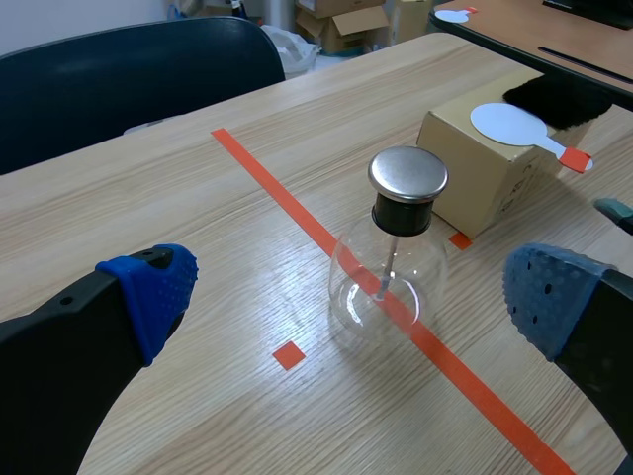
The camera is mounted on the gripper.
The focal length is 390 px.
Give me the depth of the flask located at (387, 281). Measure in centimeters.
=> 27.7 cm or so.
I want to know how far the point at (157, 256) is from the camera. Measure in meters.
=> I'd estimate 0.094 m.
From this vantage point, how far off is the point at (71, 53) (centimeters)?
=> 49.4 cm from the camera.
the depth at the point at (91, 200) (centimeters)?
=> The camera is 42.5 cm from the point at (91, 200).
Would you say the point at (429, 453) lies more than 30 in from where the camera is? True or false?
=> False
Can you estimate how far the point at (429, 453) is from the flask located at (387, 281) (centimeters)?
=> Just about 12.5 cm.
